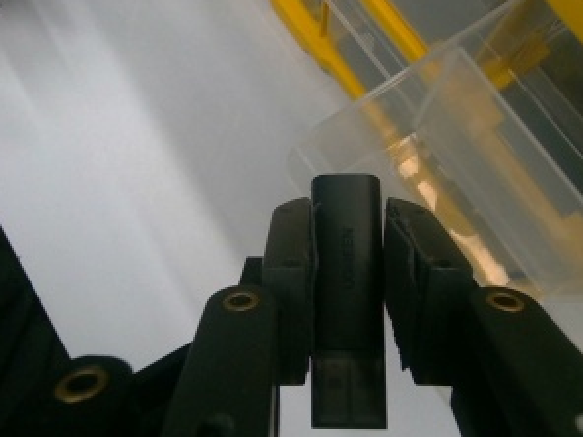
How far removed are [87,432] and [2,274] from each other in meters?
0.43

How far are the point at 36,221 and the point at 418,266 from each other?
349mm

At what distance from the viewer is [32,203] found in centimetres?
34.9

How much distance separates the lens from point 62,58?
37.4 centimetres

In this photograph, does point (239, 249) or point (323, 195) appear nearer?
point (323, 195)

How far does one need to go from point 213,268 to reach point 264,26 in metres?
0.22

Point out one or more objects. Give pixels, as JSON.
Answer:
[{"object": "clear plastic drawer", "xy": [477, 186]}]

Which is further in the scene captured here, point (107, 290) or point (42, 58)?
point (42, 58)

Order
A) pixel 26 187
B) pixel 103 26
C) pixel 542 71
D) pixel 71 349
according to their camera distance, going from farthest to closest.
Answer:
pixel 103 26, pixel 26 187, pixel 71 349, pixel 542 71

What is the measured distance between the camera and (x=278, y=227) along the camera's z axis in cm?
9.4

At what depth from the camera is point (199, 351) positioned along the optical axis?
0.06 metres

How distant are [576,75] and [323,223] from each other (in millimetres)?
195

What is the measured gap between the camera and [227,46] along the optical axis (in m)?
0.38

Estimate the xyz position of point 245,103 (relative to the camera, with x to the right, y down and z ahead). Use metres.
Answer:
(-0.038, -0.097, 0.365)

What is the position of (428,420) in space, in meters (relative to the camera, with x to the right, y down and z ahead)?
(0.102, 0.150, 0.310)

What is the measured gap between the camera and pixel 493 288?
0.240 ft

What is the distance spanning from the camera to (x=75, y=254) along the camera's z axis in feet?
1.12

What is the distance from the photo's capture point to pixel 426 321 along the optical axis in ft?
0.25
